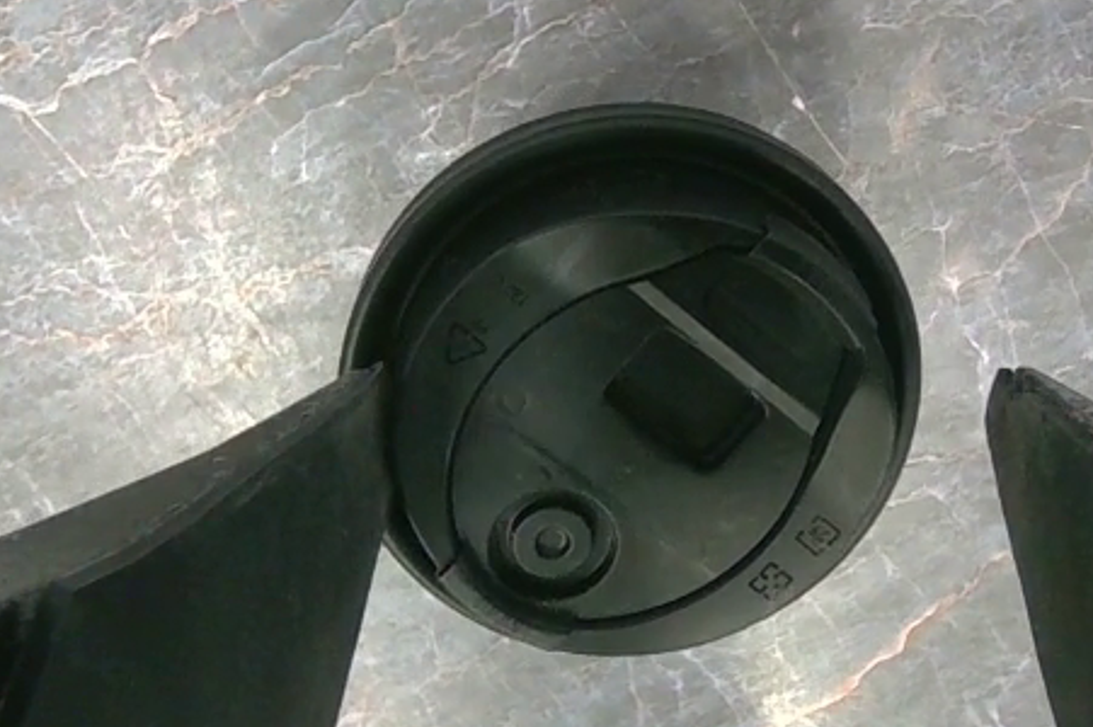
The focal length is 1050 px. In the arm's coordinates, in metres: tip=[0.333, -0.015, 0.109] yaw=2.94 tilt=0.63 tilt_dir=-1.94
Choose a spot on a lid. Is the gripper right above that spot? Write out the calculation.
Lid: pixel (633, 379)
Where the gripper would land: (687, 376)
Gap right in the picture ~ -0.008 m
Gap up in the picture ~ -0.001 m
Picture right, in the arm's axes = (cos(yaw), sin(yaw)) = (cos(2.94), sin(2.94)) = (-0.980, 0.200)
Picture up, in the arm's axes = (-sin(yaw), cos(yaw)) = (-0.200, -0.980)
Move = gap right * picture right + gap up * picture up = -0.008 * (-0.980, 0.200) + (-0.001) * (-0.200, -0.980) = (0.008, -0.001) m
Goal = tip + move = (0.333, -0.015) + (0.008, -0.001) = (0.341, -0.016) m
Length of the move = sqrt(0.008**2 + (-0.001)**2) = 0.008 m
Lined up (within 0.02 m)? 0.008 < 0.02, so yes
